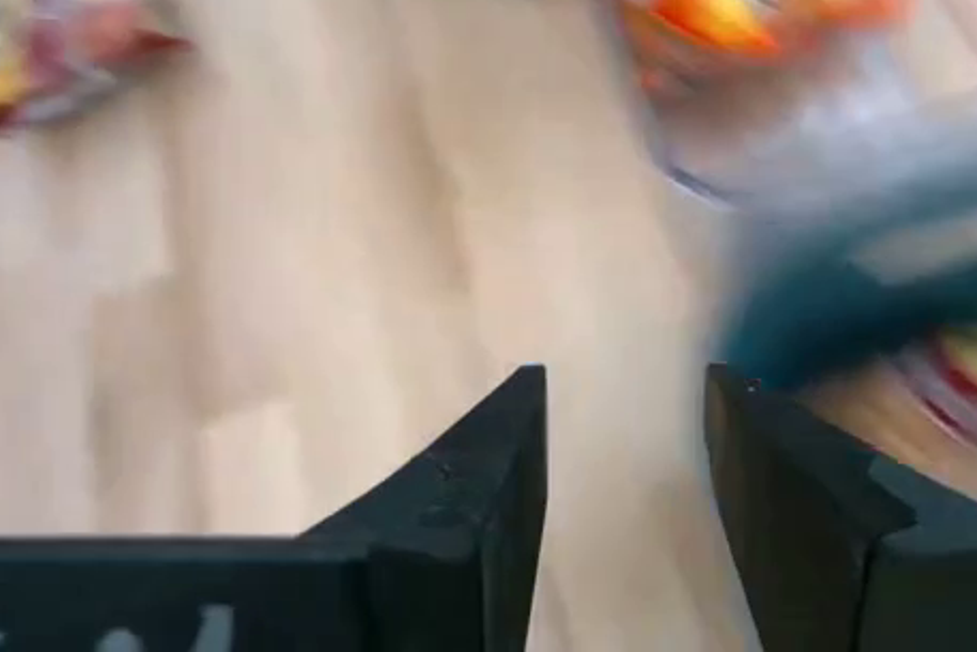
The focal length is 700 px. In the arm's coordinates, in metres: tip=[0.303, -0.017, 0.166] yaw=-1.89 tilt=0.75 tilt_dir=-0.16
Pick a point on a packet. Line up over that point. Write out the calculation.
Packet: at (48, 11)
Going straight down, the gripper lands at: (663, 483)
Error right in the picture ≈ -0.294 m
Error up in the picture ≈ 0.223 m
Picture right, in the arm's axes = (cos(yaw), sin(yaw)) = (cos(-1.89), sin(-1.89)) = (-0.314, -0.949)
Picture up, in the arm's axes = (-sin(yaw), cos(yaw)) = (0.949, -0.314)
Move = error right × picture right + error up × picture up = -0.294 × (-0.314, -0.949) + 0.223 × (0.949, -0.314) = (0.304, 0.209) m
Goal = tip + move = (0.303, -0.017) + (0.304, 0.209) = (0.607, 0.192) m
Distance to move = √(0.304² + 0.209²) = 0.369 m
Already lined up (within 0.02 m)? 0.369 ≥ 0.02, so no
